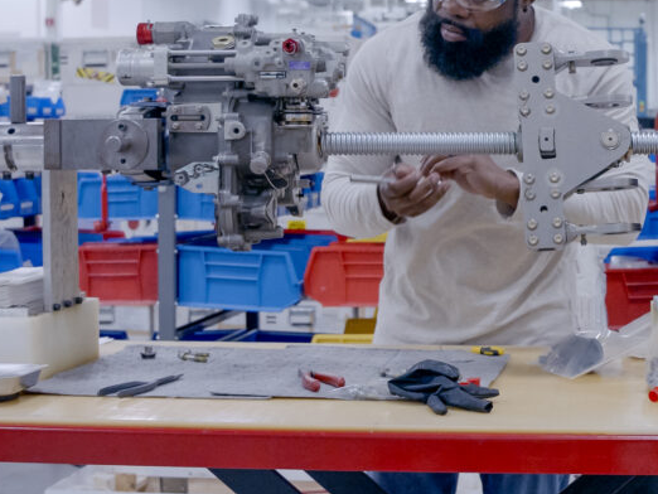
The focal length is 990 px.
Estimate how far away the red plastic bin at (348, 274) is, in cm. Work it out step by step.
Edge pixels: (304, 273), (383, 273)
True size ≈ 26.4 cm
Size in pixels = 383 - 304 = 79 px
Depth = focal length · true size / size in pixels = 990 · 26.4 / 79 = 330.8 cm
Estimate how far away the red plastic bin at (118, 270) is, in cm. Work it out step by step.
Edge pixels: (79, 273), (157, 273)
True size ≈ 27.4 cm
Size in pixels = 157 - 79 = 78 px
Depth = focal length · true size / size in pixels = 990 · 27.4 / 78 = 347.8 cm
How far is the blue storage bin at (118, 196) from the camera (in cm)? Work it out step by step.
Edge pixels: (78, 196), (157, 197)
True size ≈ 29.4 cm
Size in pixels = √((157 - 78)² + (197 - 196)²) = 79 px
Depth = focal length · true size / size in pixels = 990 · 29.4 / 79 = 368.4 cm
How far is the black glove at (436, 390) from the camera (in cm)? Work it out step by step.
Edge pixels: (399, 374), (491, 411)
True size ≈ 12.8 cm
Size in pixels = √((491 - 399)² + (411 - 374)²) = 99 px
Depth = focal length · true size / size in pixels = 990 · 12.8 / 99 = 128.0 cm
